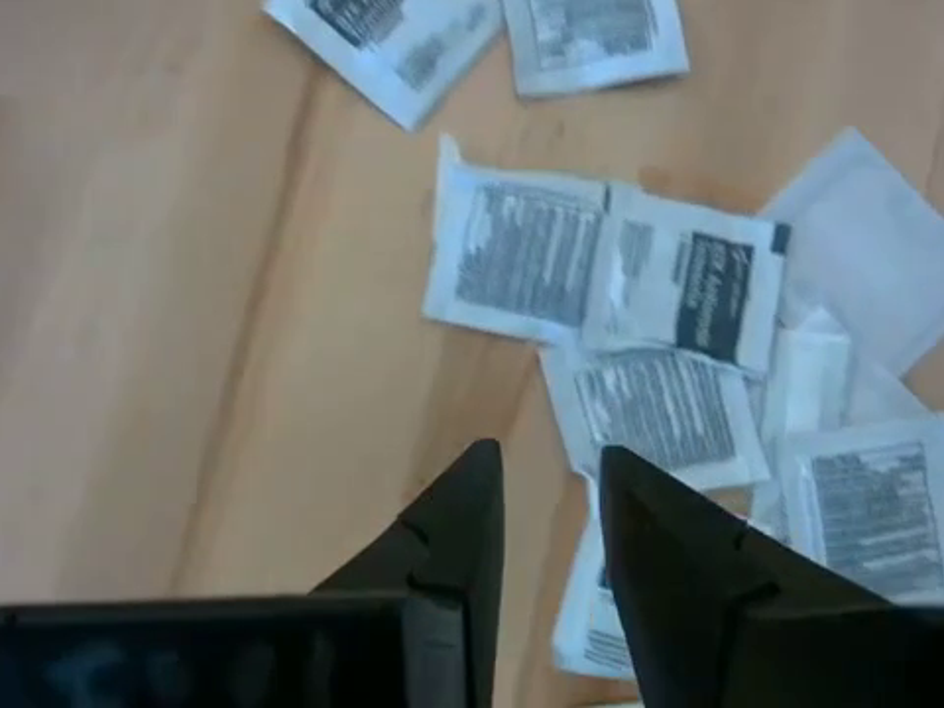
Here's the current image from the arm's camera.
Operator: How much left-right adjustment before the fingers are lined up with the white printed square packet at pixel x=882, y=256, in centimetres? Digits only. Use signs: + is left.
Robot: -10.5
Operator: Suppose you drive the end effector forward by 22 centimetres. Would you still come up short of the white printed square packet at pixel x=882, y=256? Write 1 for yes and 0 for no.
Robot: 0
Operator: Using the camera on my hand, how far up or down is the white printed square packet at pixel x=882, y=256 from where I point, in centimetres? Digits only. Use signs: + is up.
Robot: 1.9
